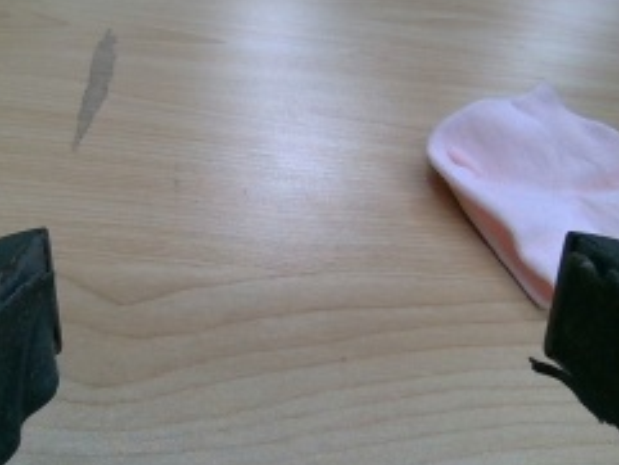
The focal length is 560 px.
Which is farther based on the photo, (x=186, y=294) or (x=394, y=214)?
(x=394, y=214)

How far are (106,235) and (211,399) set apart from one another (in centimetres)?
5.9

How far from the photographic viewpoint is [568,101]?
0.986 feet

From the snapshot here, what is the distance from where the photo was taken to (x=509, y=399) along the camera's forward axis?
0.150m

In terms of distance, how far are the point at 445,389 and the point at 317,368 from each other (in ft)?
0.111

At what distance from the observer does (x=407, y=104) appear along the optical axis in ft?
0.844

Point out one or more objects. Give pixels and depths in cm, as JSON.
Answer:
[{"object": "flat sock", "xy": [561, 181], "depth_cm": 21.5}]

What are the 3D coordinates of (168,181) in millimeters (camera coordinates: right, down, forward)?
(-46, -17, 177)

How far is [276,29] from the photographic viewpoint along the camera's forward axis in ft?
0.930

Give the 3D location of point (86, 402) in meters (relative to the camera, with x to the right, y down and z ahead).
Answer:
(-0.049, 0.037, 0.117)

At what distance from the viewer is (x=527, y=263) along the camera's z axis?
17.9 cm

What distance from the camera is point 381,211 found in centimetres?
19.4

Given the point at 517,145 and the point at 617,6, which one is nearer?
the point at 517,145

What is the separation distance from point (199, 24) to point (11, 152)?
13.0 centimetres

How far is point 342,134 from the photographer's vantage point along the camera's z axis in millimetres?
225

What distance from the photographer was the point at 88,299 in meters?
0.136

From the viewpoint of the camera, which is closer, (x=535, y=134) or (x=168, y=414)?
(x=168, y=414)

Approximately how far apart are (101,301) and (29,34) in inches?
5.77
